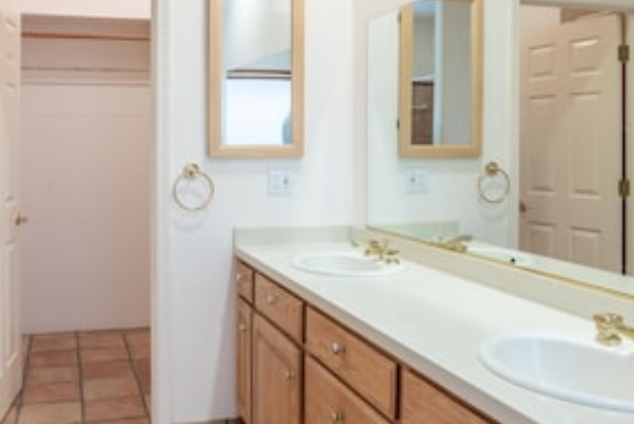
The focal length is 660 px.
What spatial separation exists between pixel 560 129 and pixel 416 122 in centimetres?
73

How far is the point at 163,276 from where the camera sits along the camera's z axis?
270cm

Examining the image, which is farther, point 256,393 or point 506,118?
point 256,393

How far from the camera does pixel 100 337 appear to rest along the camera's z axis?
420 cm

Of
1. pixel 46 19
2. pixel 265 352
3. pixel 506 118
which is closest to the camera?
pixel 506 118

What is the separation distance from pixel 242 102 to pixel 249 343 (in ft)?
3.19

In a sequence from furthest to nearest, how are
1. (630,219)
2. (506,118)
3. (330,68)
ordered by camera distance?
(330,68), (506,118), (630,219)

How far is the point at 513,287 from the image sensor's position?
192 cm

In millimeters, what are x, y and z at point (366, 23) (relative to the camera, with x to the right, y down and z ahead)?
(202, -807, 2755)

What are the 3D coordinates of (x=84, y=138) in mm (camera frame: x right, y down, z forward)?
(-1537, -488, 4162)

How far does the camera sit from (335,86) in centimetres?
287

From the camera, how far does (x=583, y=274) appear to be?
5.72 feet

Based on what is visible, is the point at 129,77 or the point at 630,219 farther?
the point at 129,77

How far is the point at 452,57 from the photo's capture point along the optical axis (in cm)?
226

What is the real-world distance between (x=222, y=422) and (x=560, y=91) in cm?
193

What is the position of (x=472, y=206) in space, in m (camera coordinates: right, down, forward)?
(0.48, -0.03, 2.16)

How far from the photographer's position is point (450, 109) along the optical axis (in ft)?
7.56

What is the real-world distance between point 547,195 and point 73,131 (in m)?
3.21

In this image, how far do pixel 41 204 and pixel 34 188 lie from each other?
0.11m

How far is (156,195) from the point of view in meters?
2.65

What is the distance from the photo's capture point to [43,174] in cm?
410

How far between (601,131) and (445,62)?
725 millimetres

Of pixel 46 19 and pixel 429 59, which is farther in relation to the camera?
pixel 46 19
